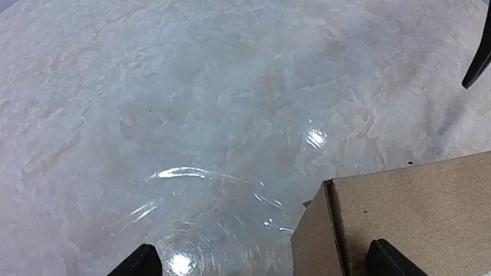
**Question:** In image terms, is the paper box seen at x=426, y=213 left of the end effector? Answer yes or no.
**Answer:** no

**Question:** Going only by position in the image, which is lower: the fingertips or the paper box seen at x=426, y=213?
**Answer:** the fingertips

